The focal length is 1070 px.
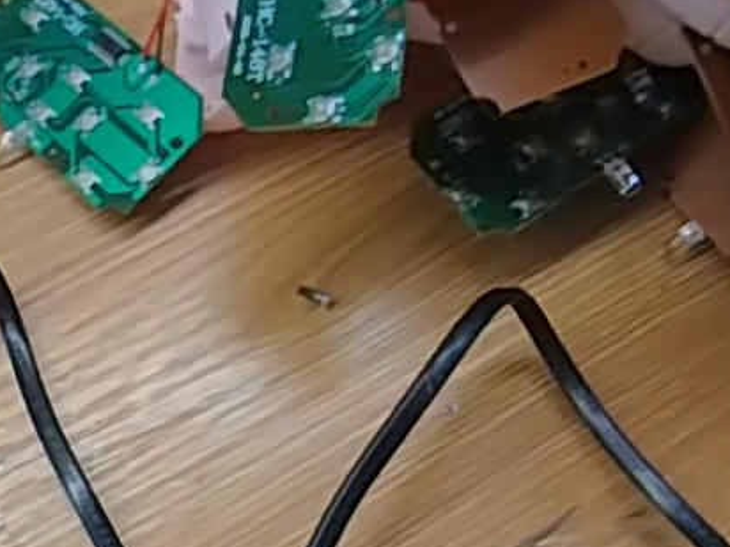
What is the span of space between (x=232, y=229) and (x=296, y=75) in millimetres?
63

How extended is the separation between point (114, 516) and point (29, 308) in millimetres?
54

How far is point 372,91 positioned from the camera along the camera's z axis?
203 mm

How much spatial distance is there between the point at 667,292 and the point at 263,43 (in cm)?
12.2

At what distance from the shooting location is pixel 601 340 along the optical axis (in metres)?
0.263

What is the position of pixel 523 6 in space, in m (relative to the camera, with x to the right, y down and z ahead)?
(0.034, -0.058, 0.237)

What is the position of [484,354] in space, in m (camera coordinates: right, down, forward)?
(0.028, 0.019, 0.257)

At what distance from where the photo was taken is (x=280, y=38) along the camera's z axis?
214 millimetres

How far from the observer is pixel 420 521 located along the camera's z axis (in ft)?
0.776

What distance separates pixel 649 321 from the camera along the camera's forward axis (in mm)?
266

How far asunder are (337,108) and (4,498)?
0.112m

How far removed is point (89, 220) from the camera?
260mm

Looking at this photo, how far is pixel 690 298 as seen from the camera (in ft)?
0.887

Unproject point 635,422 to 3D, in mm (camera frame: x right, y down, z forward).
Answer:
(61, 34, 251)

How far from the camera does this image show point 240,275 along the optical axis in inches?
10.14

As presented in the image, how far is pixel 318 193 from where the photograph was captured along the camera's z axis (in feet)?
0.883

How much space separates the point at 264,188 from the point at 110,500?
0.285 feet
